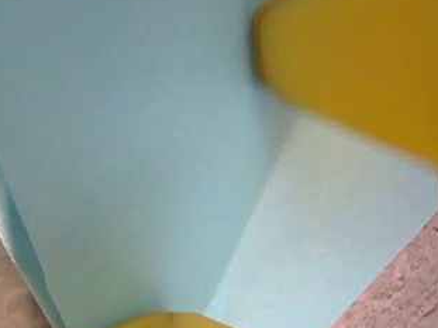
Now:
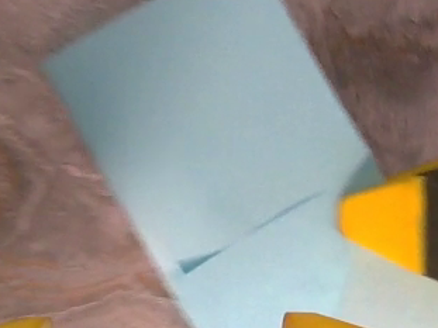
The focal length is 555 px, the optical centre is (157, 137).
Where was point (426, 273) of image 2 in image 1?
moved
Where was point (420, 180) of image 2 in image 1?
moved
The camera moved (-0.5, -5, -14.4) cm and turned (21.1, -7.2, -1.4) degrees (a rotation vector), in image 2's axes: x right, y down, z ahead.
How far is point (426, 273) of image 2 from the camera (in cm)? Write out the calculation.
In image 1: it moved, so can't triangulate
Depth by eye: about 19.2 cm
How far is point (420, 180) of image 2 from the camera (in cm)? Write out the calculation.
In image 1: it moved, so can't triangulate
Depth by eye: about 19.4 cm
